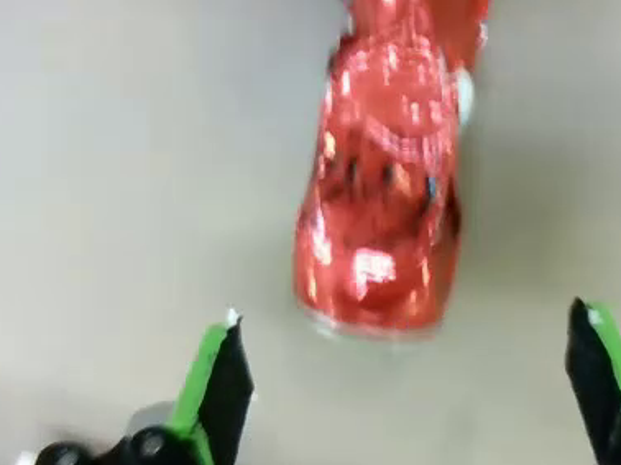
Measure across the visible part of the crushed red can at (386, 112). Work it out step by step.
Physical size ~ 3.9 cm
Endpoints: (323, 105), (460, 120)
Size in pixels = sqrt((460 - 323)**2 + (120 - 105)**2) = 138 px
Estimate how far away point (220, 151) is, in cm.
21.7
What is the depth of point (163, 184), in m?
0.222
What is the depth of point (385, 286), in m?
0.169
